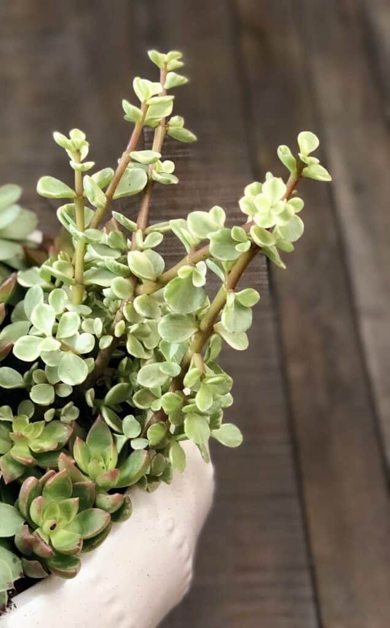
**The echeveria rosette at (58, 524) less wide than 19 millimeters?**
No

**length the branching stem at (79, 245) please
(in millimeters) Tell me briefly.**
Approximately 63 millimeters.

**How far should the jaws open to grab the small green leaf at (184, 295)? (in millimeters) Tell me briefly.**
Just about 15 millimeters.

